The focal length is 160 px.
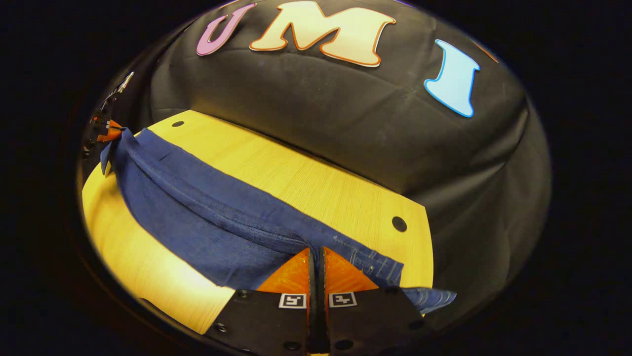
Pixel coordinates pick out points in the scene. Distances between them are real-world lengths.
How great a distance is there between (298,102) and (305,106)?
2.5 centimetres

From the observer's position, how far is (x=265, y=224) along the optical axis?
237mm

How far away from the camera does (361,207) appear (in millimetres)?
386

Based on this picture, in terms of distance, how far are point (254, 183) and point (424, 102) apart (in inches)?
18.93

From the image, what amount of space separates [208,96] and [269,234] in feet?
1.98

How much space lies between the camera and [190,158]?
11.68 inches

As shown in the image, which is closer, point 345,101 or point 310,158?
point 345,101

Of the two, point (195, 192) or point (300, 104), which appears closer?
point (195, 192)

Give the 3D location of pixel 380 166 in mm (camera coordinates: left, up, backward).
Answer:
(-189, 53, -438)

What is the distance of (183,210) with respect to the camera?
0.21 meters

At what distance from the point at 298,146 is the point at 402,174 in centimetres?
33.6

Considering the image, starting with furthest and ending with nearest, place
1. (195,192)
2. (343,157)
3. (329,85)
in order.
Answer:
(343,157) > (329,85) > (195,192)

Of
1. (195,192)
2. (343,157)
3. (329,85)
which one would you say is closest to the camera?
(195,192)

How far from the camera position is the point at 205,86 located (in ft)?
1.23

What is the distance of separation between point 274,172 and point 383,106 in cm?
33.3

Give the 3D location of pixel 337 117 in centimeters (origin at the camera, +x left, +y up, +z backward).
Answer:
(-5.3, 18.8, -37.7)

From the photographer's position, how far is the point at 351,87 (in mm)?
318

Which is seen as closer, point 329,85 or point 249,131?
point 329,85

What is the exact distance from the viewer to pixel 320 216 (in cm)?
32.8

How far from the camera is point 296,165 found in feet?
1.42

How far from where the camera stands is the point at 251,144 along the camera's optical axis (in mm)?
443

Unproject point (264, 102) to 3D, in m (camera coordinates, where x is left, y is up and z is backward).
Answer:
(0.154, 0.269, -0.398)

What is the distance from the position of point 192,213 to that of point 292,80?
418mm
